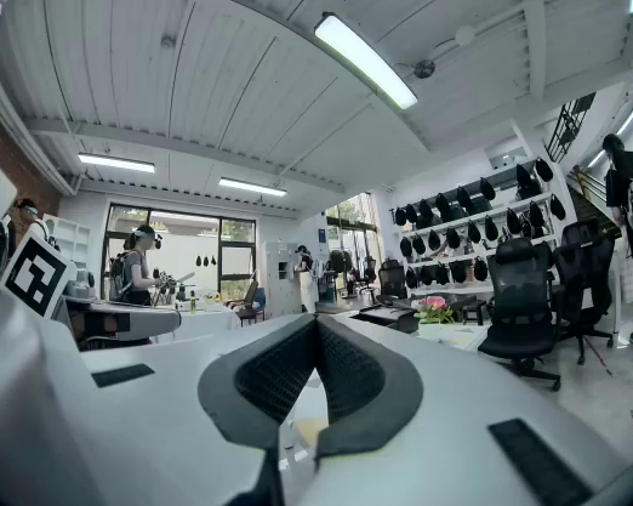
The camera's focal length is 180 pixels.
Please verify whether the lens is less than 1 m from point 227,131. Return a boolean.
False

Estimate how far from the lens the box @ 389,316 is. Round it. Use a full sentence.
Along the camera's viewing axis, the box @ 389,316 is 0.7 m out.

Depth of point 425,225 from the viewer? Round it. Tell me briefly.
In camera coordinates, point 425,225 has a depth of 2.2 m.

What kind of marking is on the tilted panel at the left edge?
A black and white square marker

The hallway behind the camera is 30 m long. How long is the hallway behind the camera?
30 m

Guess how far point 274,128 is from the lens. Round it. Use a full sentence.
The distance between the camera and point 274,128 comes out to 2.0 m.

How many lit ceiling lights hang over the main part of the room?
Three

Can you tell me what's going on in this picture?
A gripper's dark jaws are in the foreground of a bright white workspace where several people stand among tables, office chairs and shelves hung with rows of black items.

